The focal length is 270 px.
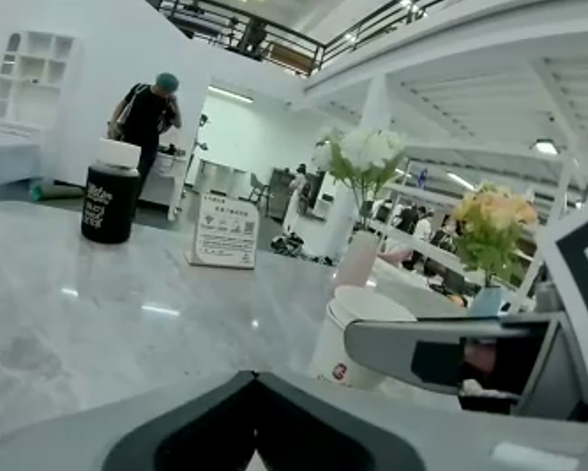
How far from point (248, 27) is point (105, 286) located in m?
5.374

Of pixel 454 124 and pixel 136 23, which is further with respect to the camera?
pixel 454 124

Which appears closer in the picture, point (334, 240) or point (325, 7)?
point (334, 240)

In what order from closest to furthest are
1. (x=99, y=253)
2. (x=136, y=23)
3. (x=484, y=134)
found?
1. (x=99, y=253)
2. (x=136, y=23)
3. (x=484, y=134)

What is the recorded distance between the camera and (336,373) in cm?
18.7

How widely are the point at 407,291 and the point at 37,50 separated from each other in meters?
3.999

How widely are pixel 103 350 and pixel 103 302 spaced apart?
0.243 ft

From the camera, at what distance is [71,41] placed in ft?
6.490

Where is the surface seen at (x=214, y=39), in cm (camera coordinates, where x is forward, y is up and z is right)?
(400.5, 351.9, -130.7)

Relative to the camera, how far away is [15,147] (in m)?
0.754

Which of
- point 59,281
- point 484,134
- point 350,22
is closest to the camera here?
point 59,281

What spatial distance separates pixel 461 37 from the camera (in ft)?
5.908

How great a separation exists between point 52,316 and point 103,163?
0.245 meters

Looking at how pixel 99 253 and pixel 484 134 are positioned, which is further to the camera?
pixel 484 134

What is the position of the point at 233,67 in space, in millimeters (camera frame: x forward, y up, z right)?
(4047, 2875, -948)

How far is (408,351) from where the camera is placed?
0.128 m

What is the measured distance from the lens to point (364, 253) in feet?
1.545

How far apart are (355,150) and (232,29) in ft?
16.816

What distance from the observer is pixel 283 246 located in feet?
9.944

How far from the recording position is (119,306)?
23.6cm

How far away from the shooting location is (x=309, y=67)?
15.008 ft

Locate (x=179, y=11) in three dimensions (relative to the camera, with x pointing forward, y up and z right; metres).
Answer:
(3.531, 3.901, -1.827)

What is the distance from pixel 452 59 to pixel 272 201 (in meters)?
3.775
